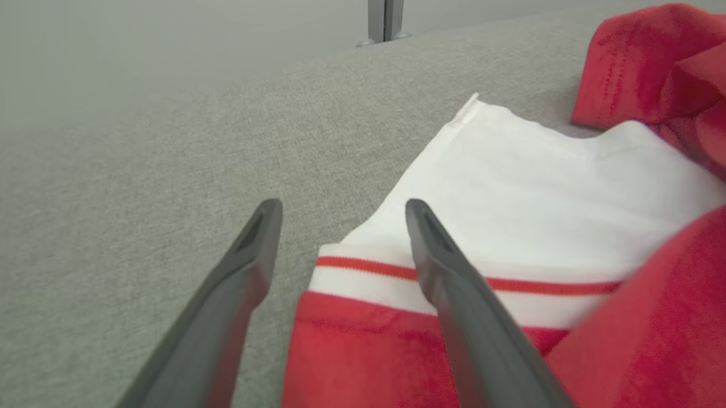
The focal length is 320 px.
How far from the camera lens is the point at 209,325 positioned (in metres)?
0.066

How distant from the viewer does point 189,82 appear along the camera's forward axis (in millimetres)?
493

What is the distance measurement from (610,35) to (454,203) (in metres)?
0.115

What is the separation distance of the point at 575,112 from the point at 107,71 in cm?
58.1

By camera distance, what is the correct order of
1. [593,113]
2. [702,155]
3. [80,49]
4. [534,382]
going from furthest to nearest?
[80,49] → [593,113] → [702,155] → [534,382]

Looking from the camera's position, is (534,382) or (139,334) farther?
(139,334)

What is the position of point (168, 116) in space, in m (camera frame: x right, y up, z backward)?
(-0.128, 0.057, -0.202)

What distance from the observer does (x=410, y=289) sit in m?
0.105

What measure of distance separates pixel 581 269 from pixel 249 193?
5.27 inches

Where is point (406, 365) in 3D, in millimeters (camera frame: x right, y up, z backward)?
(13, -46, -93)

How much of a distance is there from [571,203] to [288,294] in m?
0.113

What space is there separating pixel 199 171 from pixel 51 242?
0.070 meters

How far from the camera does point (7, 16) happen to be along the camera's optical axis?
35.2cm

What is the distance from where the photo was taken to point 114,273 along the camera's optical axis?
0.402 feet

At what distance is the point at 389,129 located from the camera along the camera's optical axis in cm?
17.3

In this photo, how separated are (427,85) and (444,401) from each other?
174 millimetres

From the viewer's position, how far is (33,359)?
10.2 cm

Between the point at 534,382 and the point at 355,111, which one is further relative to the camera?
the point at 355,111

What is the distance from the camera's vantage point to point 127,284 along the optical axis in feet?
0.391

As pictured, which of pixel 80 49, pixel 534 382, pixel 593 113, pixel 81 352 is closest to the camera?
pixel 534 382

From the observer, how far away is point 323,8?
47.5 centimetres

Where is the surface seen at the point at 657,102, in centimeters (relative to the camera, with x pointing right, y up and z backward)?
(13.7, 4.7, -14.4)

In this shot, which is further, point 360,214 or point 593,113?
point 593,113
